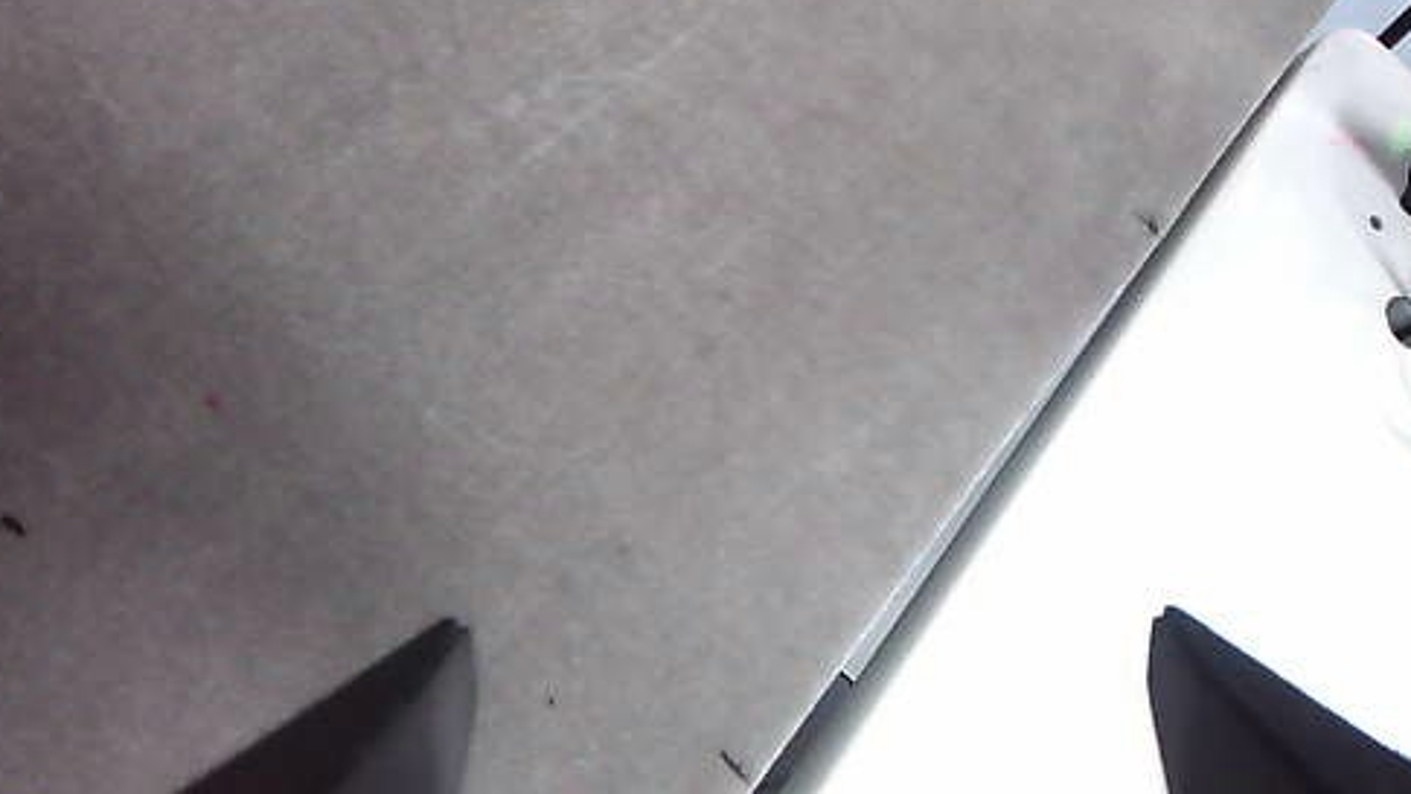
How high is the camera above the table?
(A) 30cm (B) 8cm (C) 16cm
A
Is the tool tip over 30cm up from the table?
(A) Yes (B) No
B
